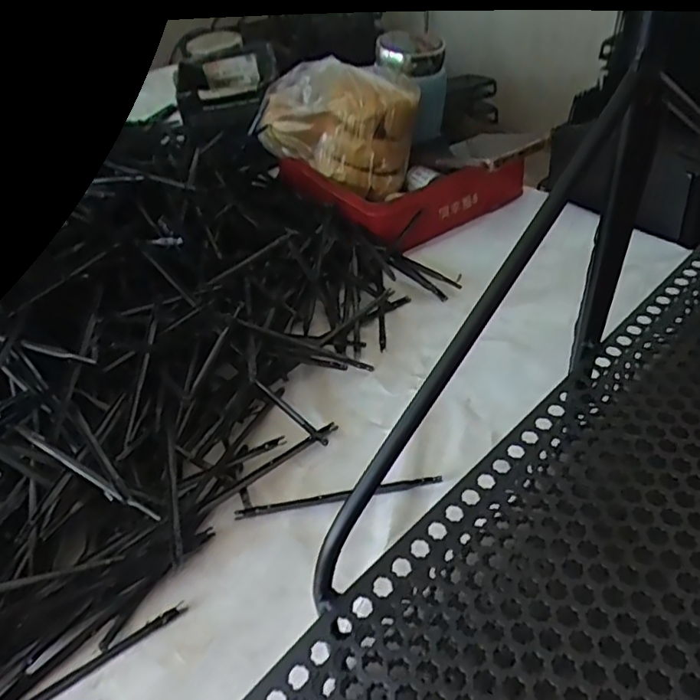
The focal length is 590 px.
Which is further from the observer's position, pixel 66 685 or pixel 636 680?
pixel 66 685

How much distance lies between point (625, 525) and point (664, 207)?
342mm

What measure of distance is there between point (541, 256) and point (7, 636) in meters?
0.486

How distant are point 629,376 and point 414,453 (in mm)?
141

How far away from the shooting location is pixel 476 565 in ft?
0.818

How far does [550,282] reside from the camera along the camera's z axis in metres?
0.515

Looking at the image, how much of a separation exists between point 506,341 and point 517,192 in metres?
0.240

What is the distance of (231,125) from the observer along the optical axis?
71.8 centimetres

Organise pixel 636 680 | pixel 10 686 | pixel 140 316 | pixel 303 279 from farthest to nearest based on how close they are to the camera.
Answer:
pixel 303 279
pixel 140 316
pixel 10 686
pixel 636 680

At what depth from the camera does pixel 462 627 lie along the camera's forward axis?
23.1 cm

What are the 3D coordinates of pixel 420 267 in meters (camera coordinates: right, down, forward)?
(0.063, -0.074, 0.535)

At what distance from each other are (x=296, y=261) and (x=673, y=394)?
309 mm

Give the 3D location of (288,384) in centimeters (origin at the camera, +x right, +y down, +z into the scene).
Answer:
(-4.7, 2.6, 45.2)

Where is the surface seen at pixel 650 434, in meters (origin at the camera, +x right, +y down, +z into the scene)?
(0.142, 0.040, 0.282)

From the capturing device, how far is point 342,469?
389mm

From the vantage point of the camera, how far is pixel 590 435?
0.286 metres

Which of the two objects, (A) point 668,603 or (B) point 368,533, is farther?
(B) point 368,533

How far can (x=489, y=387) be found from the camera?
17.15 inches

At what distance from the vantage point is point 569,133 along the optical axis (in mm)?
527

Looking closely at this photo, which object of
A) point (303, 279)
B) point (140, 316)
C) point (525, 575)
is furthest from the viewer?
point (303, 279)

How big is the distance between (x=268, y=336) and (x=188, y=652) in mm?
210

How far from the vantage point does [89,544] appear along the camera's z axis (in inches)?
13.92
